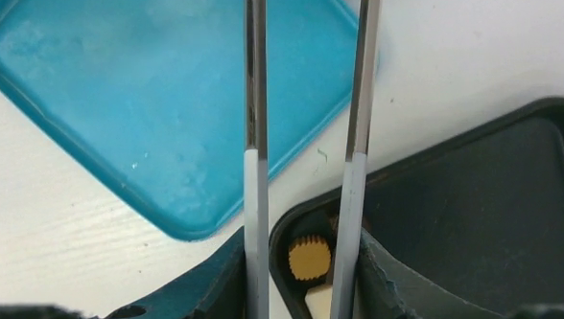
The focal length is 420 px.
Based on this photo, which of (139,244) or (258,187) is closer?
(258,187)

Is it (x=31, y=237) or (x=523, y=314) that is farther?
(x=31, y=237)

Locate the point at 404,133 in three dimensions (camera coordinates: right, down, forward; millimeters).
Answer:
(84, -18, 280)

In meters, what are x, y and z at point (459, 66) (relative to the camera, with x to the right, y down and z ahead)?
(0.119, -0.062, 0.273)

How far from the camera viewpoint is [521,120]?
27.0cm

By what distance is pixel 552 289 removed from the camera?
0.305 metres

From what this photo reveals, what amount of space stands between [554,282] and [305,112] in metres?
0.235

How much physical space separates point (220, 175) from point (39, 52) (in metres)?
0.131

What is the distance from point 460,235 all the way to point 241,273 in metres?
0.237

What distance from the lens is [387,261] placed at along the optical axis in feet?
0.341

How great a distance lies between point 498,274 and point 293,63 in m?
0.218

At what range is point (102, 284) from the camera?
0.292m

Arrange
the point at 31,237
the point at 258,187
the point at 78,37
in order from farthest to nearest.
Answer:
1. the point at 31,237
2. the point at 78,37
3. the point at 258,187

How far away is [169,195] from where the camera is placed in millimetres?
280

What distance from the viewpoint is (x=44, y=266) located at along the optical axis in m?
0.288

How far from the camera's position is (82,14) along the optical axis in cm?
26.0

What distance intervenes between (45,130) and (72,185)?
38 millimetres

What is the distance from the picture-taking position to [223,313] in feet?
0.269

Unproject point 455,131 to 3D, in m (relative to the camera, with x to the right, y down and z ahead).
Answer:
(0.120, -0.019, 0.281)

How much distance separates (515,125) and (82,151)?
29.1 cm

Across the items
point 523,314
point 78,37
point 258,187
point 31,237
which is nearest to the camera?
point 523,314

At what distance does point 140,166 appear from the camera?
0.277 meters

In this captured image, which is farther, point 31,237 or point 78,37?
point 31,237
